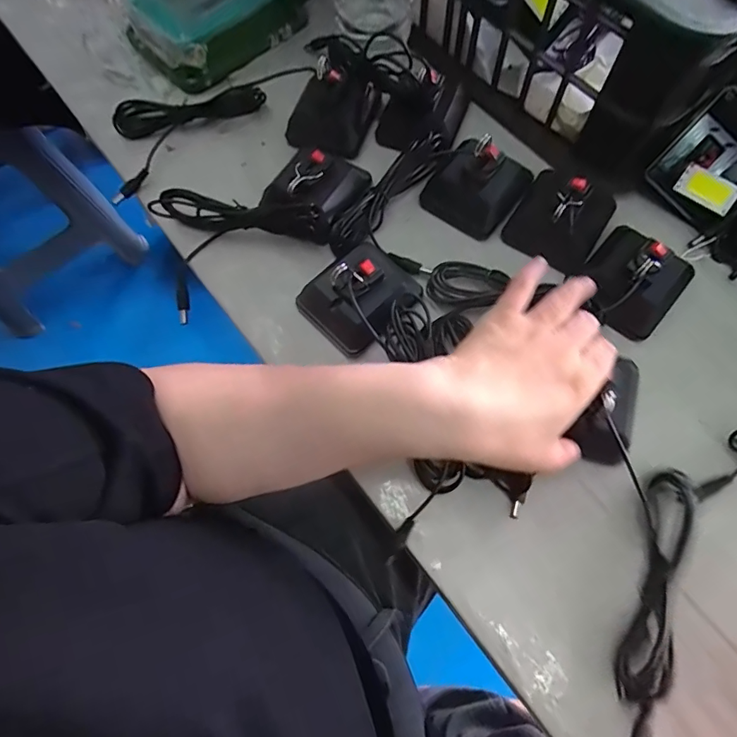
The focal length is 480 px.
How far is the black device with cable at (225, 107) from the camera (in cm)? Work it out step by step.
Opposite edges: (112, 200), (343, 74)
True size ≈ 22.2 cm
Apparent size = √((343 − 112)² + (200 − 74)²) = 263 px
Depth = focal length × true size / apparent size = 480 × 22.2 / 263 = 40.5 cm
